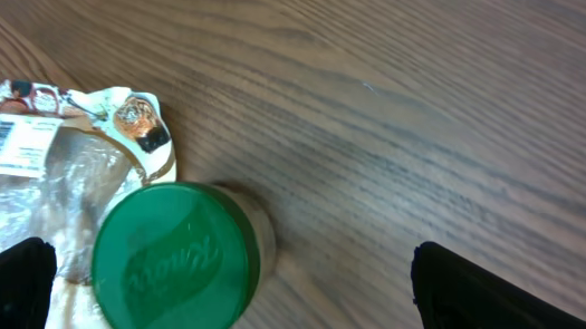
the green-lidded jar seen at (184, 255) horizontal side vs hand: left
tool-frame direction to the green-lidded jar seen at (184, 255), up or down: down
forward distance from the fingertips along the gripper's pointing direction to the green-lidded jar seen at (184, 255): 34 mm
